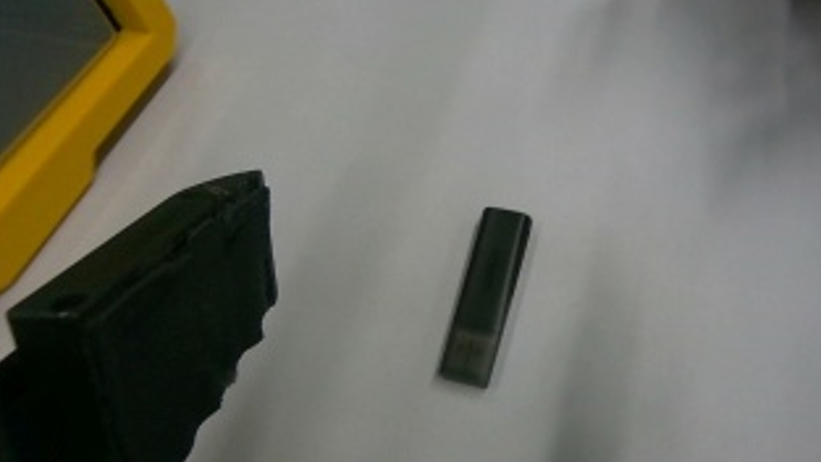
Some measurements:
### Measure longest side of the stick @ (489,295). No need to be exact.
Around 0.06 metres, longest side.

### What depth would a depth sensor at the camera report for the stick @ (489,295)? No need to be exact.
0.19 metres or so.

